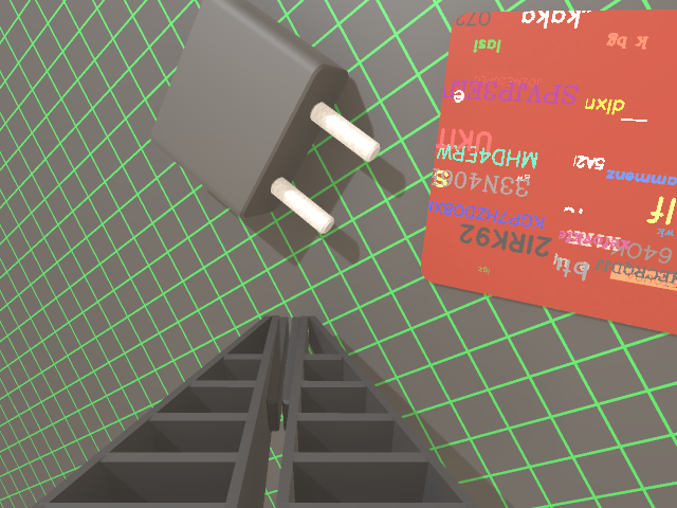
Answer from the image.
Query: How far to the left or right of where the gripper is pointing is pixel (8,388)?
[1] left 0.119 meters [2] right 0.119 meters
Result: [1] left 0.119 meters
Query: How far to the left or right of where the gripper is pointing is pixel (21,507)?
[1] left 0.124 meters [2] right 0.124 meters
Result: [1] left 0.124 meters
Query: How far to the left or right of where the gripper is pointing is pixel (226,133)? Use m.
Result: left 0.012 meters
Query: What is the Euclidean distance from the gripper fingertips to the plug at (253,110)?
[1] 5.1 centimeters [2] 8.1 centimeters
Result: [1] 5.1 centimeters
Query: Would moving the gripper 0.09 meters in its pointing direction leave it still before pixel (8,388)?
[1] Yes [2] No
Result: [2] No
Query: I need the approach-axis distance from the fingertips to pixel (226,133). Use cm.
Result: 1.2 centimeters
